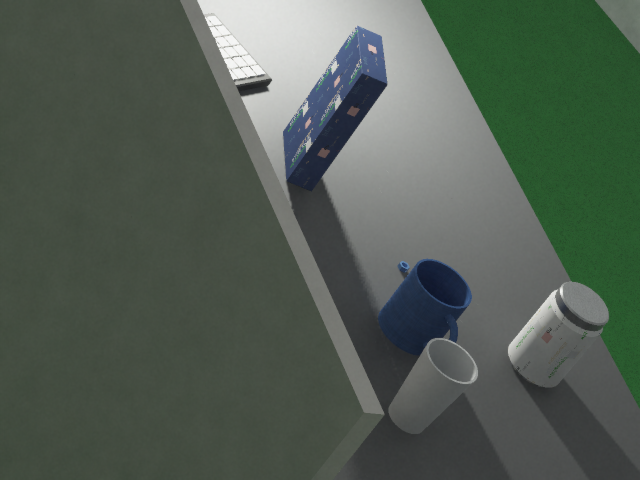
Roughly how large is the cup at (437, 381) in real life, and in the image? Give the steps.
Real size ~ 11.8 cm
Edge pixels: (405, 431), (461, 347)
Size in the image = sqrt((461 - 405)**2 + (431 - 347)**2) = 101 px
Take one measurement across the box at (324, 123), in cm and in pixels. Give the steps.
Real size ~ 21.3 cm
Edge pixels: (286, 179), (381, 41)
Size in the image = sqrt((381 - 286)**2 + (179 - 41)**2) = 168 px
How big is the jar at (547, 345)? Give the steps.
Real size ~ 13.8 cm
Edge pixels: (522, 377), (593, 292)
Size in the image = sqrt((593 - 522)**2 + (377 - 292)**2) = 111 px
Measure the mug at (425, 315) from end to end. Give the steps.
Real size ~ 11.8 cm
Edge pixels: (401, 348), (458, 273)
Size in the image = sqrt((458 - 401)**2 + (348 - 273)**2) = 94 px
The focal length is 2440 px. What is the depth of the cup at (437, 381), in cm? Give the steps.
Depth = focal length * real size / size in the image = 2440 * 11.8 / 101 = 285.1 cm
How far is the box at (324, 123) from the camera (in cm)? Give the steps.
Depth = focal length * real size / size in the image = 2440 * 21.3 / 168 = 309.4 cm
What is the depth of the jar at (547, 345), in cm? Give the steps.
Depth = focal length * real size / size in the image = 2440 * 13.8 / 111 = 303.4 cm
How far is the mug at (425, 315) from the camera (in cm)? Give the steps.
Depth = focal length * real size / size in the image = 2440 * 11.8 / 94 = 306.3 cm
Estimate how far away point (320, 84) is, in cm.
310.3
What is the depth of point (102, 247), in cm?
219.5
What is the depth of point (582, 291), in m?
3.027
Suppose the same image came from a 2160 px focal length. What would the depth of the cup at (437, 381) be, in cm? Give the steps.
Depth = focal length * real size / size in the image = 2160 * 11.8 / 101 = 252.4 cm
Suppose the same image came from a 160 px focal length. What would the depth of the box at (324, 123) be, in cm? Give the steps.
Depth = focal length * real size / size in the image = 160 * 21.3 / 168 = 20.3 cm
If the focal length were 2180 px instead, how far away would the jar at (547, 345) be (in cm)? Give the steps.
Depth = focal length * real size / size in the image = 2180 * 13.8 / 111 = 271.0 cm
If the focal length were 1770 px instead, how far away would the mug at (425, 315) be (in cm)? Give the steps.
Depth = focal length * real size / size in the image = 1770 * 11.8 / 94 = 222.2 cm
